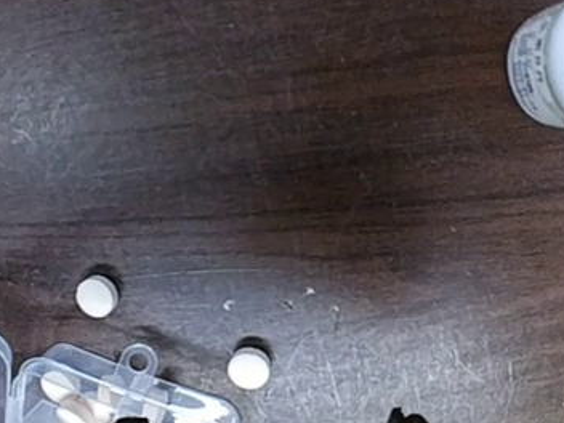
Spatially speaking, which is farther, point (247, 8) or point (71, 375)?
point (71, 375)

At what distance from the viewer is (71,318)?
14.9 centimetres

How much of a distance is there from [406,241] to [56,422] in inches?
4.59

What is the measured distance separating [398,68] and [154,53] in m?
0.061

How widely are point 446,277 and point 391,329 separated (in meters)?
0.020

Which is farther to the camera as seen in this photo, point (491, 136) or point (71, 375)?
point (71, 375)

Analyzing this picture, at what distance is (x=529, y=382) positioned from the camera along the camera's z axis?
0.460ft

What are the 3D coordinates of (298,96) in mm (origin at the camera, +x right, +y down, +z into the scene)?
(4, -28, 130)

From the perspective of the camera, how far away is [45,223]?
5.65 inches

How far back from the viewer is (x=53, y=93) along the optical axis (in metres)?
0.135

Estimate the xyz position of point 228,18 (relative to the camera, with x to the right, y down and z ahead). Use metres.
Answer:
(-0.013, -0.047, 0.127)

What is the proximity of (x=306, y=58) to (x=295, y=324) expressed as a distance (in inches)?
2.69

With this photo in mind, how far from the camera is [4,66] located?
0.443 feet

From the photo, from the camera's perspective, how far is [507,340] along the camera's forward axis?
0.138 m

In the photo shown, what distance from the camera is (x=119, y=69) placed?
0.132m

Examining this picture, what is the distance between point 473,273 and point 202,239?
7.1cm

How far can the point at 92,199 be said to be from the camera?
14.0 centimetres

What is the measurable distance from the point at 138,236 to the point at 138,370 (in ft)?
0.130

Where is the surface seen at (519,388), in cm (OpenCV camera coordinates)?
(6.8, 5.2, 14.1)

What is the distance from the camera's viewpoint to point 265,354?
14.3 centimetres
